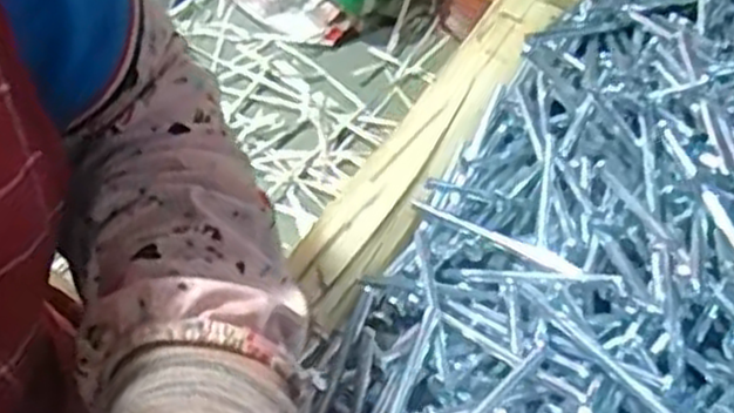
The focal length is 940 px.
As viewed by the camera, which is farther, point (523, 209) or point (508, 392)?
point (523, 209)

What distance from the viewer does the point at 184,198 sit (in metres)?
0.337

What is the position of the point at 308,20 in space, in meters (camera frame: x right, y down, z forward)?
(-0.089, -0.285, 1.419)

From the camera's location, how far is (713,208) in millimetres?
399

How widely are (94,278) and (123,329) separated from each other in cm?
6.0

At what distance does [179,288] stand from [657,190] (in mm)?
223

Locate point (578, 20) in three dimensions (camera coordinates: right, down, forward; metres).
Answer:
(0.112, -0.100, 0.507)

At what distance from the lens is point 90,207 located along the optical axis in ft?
1.152

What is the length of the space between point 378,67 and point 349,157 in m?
0.173

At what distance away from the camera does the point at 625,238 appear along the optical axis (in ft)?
1.344

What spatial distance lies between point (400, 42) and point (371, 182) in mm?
1038

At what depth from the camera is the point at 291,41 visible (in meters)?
1.415

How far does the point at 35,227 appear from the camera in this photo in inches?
11.95

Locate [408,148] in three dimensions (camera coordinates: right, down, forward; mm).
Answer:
(19, -28, 451)

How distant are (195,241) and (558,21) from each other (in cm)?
26.8

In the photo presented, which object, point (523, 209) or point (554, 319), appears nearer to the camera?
point (554, 319)

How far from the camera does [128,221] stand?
1.115ft

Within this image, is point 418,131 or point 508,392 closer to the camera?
point 508,392

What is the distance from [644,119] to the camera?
1.400 feet

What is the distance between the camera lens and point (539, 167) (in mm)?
447

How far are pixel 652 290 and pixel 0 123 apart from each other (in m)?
0.262
